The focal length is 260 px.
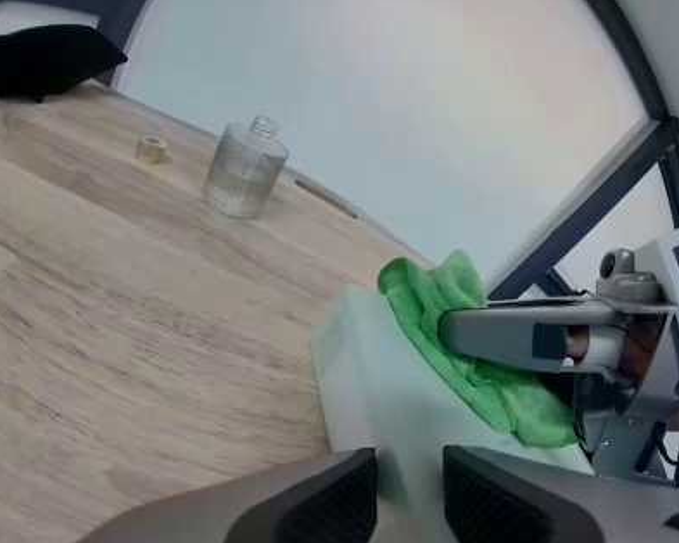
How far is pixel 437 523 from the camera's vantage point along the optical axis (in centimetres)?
7.0

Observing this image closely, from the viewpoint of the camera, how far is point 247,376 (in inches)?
5.71

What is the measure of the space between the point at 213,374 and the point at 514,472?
14.8 centimetres

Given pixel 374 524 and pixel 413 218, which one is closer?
pixel 374 524

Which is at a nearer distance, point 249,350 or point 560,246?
point 249,350

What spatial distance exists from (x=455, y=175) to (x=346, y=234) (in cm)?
58.6

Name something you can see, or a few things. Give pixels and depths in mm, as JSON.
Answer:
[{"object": "cloth", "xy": [501, 400], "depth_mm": 125}]

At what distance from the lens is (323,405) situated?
146 mm

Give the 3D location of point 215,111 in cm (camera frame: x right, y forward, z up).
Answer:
(-38.0, 74.1, 47.7)

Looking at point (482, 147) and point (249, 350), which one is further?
point (482, 147)

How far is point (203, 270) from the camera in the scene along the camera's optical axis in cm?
19.3

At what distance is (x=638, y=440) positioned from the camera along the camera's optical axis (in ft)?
0.213

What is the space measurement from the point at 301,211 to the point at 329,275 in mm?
129

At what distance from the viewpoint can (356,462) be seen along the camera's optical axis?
7.7cm

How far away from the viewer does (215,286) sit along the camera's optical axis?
0.188m

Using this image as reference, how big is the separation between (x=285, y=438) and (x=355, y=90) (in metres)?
0.822

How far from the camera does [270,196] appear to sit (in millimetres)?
353

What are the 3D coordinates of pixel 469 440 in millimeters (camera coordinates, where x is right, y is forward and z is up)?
(62, 101, -84)
